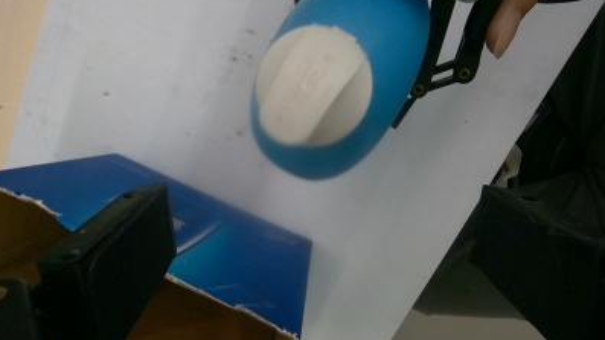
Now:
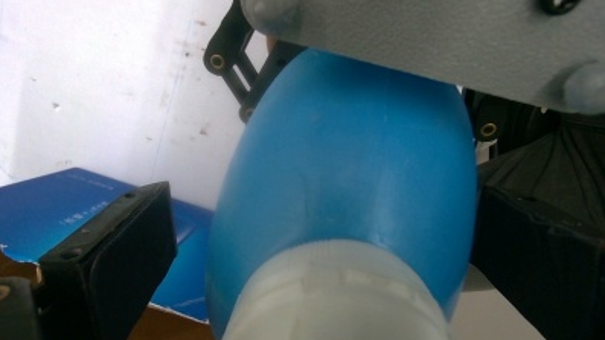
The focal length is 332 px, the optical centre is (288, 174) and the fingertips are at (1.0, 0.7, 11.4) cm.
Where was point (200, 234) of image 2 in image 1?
[229, 228]
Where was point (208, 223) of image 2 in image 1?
[237, 220]
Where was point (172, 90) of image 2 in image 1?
[215, 91]
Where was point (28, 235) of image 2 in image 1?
[77, 208]
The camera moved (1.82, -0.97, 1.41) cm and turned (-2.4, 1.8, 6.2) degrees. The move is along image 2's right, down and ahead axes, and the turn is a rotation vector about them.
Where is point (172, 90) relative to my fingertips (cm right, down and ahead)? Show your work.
In image 1: (215, 91)
Lens distortion: small
Without the rotation = (215, 91) rotated by (2.4, -1.8, -6.2) degrees = (194, 85)
Disparity in x = 194 - 172 = 22 px
Pixels from centre = 194 - 288 = -94 px
Depth = (focal length * move right - pixels from centre * move ahead) / disparity = (332 * 1.82 - (-94) * 1.41) / 22 = (604.24 - (-132.54)) / 22 = 736.78 / 22 = 33.5 cm
Right of the camera = (x - centre x) * depth / focal length = (172 - 288) * 33.5 / 332 = -11.7 cm
Down from the camera = (y - centre y) * depth / focal length = (90 - 174) * 33.5 / 332 = -8.5 cm
From the fingertips = (right, down, depth) - fingertips = (-11.7, -8.5, 33.5) - (1.0, 0.7, 11.4) = (-12.7, -9.2, 22.1) cm
Between the fingers? no
